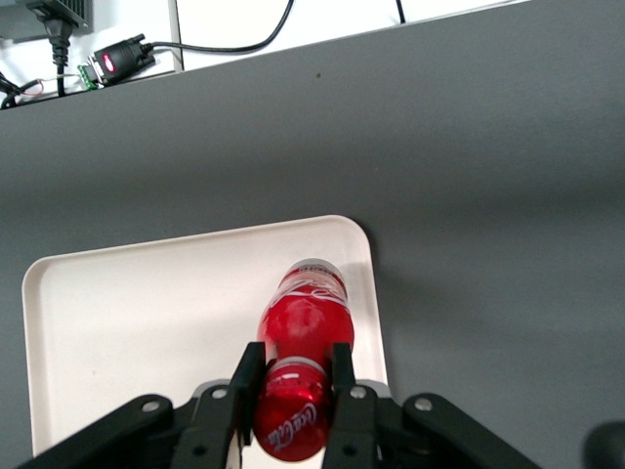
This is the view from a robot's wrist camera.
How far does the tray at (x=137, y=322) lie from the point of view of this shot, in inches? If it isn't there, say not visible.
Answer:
15.1 inches.
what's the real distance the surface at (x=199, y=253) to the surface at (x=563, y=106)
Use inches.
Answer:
14.4 inches.
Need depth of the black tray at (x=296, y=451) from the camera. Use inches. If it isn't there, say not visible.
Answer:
not visible
